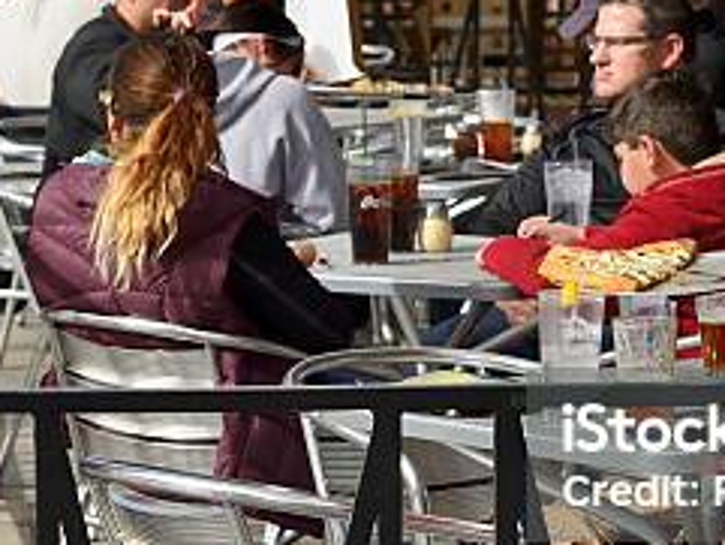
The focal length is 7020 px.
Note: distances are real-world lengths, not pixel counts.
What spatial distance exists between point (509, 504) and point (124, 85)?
5931mm

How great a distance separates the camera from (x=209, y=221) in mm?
13022

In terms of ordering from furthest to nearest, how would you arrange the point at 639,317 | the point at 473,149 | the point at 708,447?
the point at 473,149 → the point at 639,317 → the point at 708,447

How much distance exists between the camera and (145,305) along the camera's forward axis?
12878 millimetres

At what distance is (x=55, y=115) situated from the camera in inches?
760

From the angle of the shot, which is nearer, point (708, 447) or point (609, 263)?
point (708, 447)

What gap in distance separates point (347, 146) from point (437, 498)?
892 centimetres

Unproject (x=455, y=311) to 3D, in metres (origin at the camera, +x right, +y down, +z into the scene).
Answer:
(0.27, 0.11, 20.07)

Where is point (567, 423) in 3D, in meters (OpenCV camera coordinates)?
(0.22, 0.16, 7.45)

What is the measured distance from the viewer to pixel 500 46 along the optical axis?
3873 centimetres

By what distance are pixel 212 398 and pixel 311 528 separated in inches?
199

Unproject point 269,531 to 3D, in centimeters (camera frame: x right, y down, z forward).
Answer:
(-17, 48, 1309)

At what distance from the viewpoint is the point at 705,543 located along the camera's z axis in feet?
26.0

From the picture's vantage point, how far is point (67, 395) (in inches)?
291

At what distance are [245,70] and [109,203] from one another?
4.85 meters

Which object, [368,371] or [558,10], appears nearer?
[368,371]

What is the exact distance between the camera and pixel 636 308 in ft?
37.7

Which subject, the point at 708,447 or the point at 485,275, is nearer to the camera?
the point at 708,447

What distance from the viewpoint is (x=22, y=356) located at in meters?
23.3

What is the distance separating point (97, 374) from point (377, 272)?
7.05 feet

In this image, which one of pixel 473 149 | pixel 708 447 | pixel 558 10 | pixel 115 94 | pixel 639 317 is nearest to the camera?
pixel 708 447

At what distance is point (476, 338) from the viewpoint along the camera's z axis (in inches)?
679

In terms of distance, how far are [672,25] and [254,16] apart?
339 centimetres
